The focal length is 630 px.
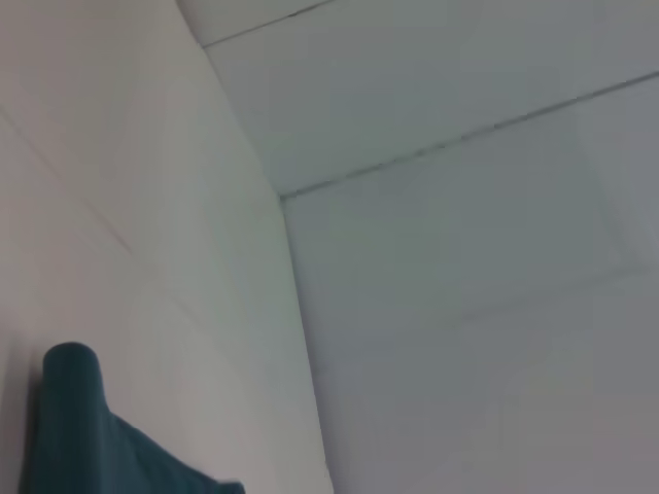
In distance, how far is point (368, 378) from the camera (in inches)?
42.15

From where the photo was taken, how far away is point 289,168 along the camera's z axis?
4.198 ft

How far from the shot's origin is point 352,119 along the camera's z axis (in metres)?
1.207

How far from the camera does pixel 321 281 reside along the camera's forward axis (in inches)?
47.40

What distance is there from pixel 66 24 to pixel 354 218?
788 millimetres

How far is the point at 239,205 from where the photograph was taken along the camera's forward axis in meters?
0.954

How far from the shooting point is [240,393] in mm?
674

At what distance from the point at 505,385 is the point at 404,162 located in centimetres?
51.0

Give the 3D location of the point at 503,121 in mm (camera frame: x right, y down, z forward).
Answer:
(359, -259, 1258)

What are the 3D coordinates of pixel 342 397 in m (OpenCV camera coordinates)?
(0.033, 0.249, 1.066)

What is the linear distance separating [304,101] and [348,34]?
150 millimetres

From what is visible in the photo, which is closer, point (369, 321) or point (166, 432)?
point (166, 432)

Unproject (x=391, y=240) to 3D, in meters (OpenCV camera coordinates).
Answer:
(0.132, -0.021, 1.205)

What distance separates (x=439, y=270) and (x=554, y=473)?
38.7 cm

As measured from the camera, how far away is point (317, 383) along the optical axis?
1093 mm

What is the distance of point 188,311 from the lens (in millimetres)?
600

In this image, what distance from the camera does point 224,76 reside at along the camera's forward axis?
1.097 metres

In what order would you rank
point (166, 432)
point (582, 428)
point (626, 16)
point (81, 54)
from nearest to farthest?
point (166, 432) → point (81, 54) → point (582, 428) → point (626, 16)

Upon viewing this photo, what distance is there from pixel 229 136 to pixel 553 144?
0.621 meters

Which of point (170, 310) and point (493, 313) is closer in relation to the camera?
point (170, 310)

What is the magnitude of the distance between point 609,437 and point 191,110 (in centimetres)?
75.0

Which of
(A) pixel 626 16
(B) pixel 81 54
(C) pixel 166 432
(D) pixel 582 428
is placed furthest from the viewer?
(A) pixel 626 16

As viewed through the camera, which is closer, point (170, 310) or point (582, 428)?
point (170, 310)
